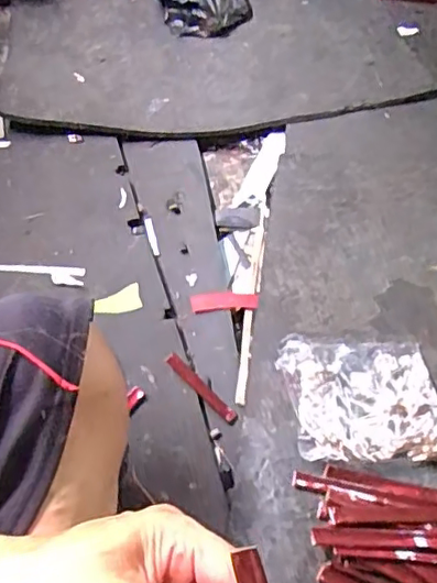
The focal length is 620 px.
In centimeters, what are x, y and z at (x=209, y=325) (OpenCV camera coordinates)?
(-1.1, 3.4, 65.1)

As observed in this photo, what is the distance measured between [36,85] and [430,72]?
55.3cm

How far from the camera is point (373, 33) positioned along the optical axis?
913mm

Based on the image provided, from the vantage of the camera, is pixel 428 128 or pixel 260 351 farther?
pixel 428 128

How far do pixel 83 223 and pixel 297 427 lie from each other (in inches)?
13.02

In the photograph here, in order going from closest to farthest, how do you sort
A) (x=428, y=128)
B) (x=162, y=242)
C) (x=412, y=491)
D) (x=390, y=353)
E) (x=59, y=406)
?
1. (x=59, y=406)
2. (x=412, y=491)
3. (x=390, y=353)
4. (x=162, y=242)
5. (x=428, y=128)

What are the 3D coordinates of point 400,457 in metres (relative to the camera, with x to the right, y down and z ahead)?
(0.155, 0.141, 0.568)

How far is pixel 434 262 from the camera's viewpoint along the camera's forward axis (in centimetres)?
68.8

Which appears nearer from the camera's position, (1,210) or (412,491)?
(412,491)

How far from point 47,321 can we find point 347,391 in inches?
12.26

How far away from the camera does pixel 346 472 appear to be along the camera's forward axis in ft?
1.828

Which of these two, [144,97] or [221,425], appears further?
[144,97]

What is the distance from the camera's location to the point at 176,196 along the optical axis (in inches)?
29.22

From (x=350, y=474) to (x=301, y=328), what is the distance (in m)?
0.148

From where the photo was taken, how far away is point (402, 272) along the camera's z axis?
2.240ft

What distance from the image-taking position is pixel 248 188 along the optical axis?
76.6cm

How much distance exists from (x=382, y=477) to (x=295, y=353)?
0.128 m

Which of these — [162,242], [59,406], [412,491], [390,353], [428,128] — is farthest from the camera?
[428,128]

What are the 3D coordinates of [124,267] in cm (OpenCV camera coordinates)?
(-10.4, -2.7, 67.1)

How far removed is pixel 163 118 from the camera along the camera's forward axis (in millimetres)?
828

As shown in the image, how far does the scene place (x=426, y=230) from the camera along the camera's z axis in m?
0.715

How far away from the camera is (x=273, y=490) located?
0.557m

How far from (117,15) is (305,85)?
1.204ft
